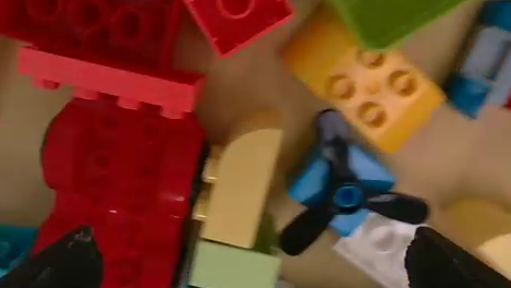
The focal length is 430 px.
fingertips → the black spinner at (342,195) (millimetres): 83
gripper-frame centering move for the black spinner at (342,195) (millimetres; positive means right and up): (37, -37)
